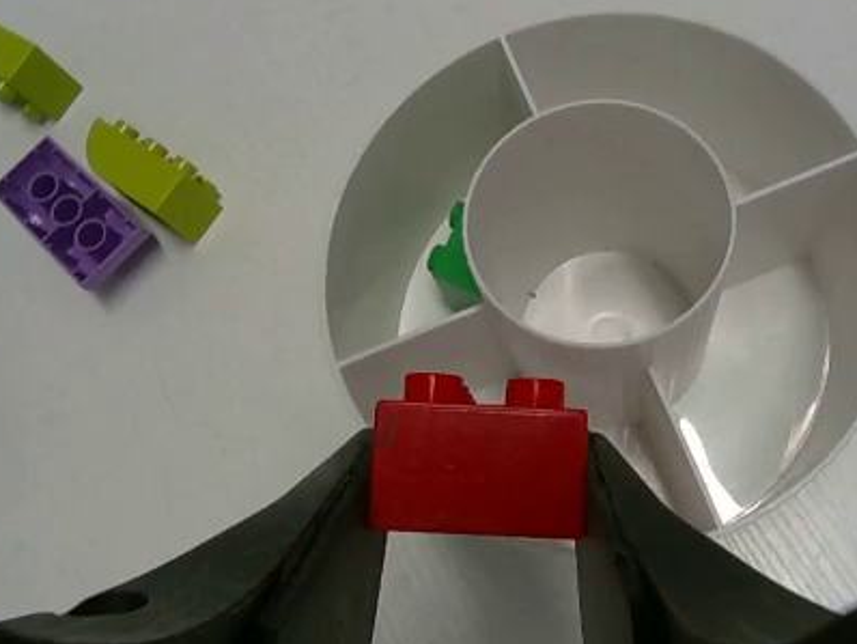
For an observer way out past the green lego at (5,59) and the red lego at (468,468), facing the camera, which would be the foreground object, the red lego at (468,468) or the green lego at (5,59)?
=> the green lego
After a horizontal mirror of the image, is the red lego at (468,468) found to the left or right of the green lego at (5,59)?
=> left
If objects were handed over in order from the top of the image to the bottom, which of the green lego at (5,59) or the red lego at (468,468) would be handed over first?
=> the green lego
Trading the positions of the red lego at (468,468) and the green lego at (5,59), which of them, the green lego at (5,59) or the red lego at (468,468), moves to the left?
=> the red lego
